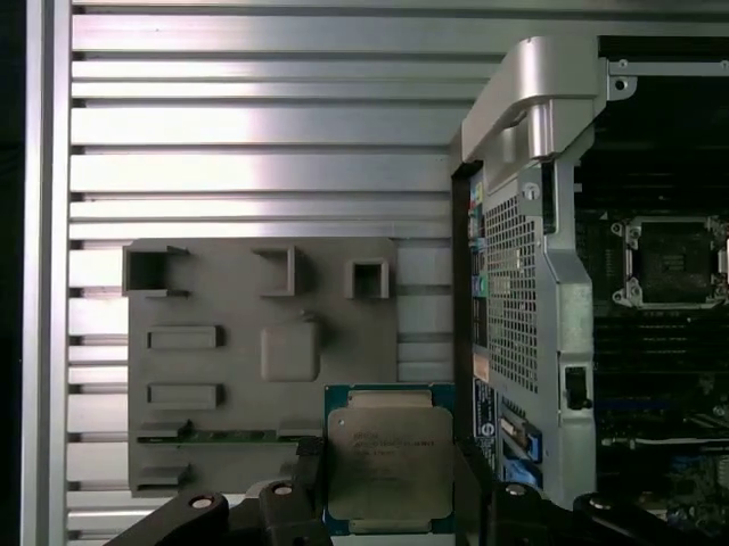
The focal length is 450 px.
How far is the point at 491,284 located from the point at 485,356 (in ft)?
0.175

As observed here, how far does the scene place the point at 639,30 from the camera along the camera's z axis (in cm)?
39.1

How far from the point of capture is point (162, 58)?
14.91 inches

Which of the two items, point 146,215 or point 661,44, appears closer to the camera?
point 661,44

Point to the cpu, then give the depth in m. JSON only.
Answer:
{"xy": [387, 464], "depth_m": 0.151}

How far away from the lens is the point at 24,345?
36.8cm

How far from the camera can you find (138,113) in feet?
1.237

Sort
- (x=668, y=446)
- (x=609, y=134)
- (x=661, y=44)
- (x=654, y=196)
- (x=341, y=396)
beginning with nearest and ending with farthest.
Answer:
(x=341, y=396)
(x=661, y=44)
(x=668, y=446)
(x=609, y=134)
(x=654, y=196)

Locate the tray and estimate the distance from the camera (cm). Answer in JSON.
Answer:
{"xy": [229, 377], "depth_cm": 36.7}

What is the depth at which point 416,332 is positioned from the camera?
0.379 meters

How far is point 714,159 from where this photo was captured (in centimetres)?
36.6

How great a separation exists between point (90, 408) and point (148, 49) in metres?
0.305

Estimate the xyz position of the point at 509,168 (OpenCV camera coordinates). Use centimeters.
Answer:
(9.0, -6.6, 27.4)

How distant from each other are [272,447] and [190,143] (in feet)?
0.856

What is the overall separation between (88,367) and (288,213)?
210mm

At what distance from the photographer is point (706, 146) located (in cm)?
35.8

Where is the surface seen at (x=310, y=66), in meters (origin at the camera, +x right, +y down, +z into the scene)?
(-0.044, -0.179, 0.381)

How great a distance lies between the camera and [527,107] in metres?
0.225

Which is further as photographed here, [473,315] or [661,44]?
[473,315]
